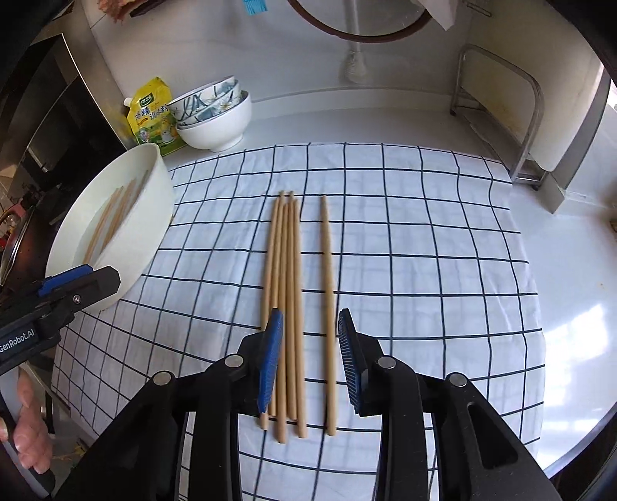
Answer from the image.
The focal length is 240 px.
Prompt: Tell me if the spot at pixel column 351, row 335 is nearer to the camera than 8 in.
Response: Yep.

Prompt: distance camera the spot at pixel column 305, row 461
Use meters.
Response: Maybe 0.138 m.

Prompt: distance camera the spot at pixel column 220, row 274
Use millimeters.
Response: The depth is 232 mm.

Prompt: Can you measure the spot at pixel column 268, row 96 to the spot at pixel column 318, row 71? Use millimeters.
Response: approx 106 mm

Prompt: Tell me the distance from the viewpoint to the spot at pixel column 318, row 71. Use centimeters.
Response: Around 32.1 cm.

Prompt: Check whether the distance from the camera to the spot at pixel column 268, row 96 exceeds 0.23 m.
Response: Yep.

